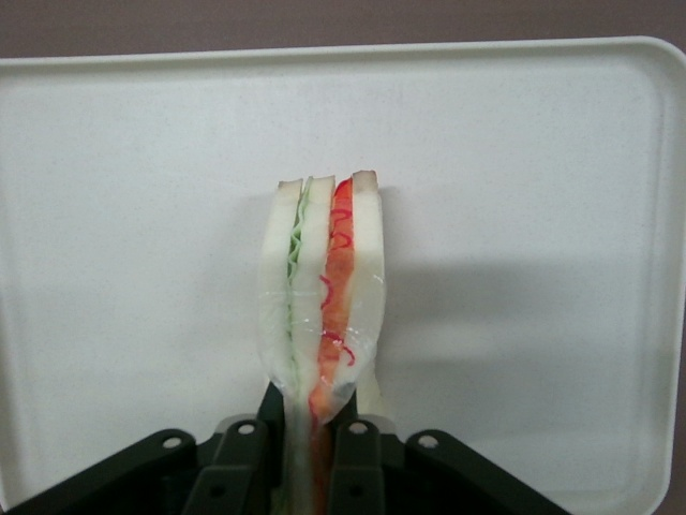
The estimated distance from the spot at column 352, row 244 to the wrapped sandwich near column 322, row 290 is 1.9 cm.
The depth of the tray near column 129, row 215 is 22.2 cm.
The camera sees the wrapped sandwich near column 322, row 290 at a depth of 13.4 cm.
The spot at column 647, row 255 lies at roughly 22.2 cm from the camera.
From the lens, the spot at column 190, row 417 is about 23.7 cm away.
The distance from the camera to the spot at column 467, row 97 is 21.2 cm.
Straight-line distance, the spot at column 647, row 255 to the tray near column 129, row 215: 27.9 cm.
